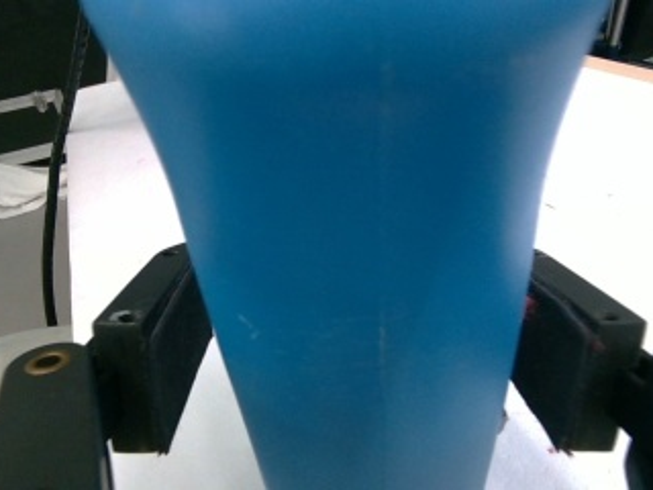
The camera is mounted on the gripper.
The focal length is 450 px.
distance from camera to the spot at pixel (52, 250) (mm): 484
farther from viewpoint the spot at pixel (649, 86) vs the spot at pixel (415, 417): spot at pixel (649, 86)
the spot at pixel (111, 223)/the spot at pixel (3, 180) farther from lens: spot at pixel (3, 180)
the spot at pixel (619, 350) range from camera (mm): 70
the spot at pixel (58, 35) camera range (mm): 1518
